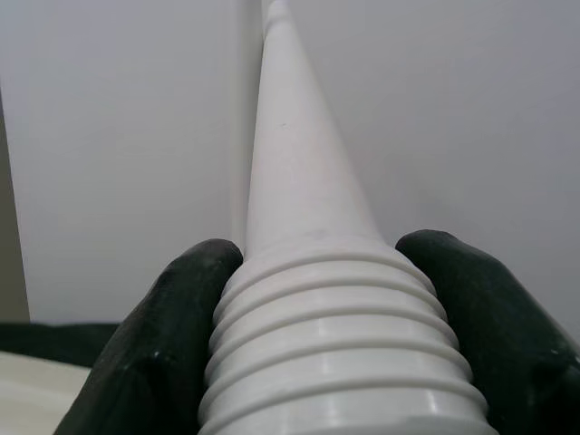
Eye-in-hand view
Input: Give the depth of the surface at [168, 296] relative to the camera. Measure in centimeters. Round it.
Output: Approx. 7 cm.
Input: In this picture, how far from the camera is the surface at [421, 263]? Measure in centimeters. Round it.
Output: Approx. 8 cm.
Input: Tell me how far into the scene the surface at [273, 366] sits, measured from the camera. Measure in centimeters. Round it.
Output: Approx. 6 cm.
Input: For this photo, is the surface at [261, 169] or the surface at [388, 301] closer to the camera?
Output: The surface at [388, 301].
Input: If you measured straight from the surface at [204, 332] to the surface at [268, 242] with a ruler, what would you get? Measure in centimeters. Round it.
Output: Approx. 2 cm.
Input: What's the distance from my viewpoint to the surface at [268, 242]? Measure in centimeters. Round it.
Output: Approx. 8 cm.
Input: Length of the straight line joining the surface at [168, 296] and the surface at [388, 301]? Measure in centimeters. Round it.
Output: Approx. 4 cm.
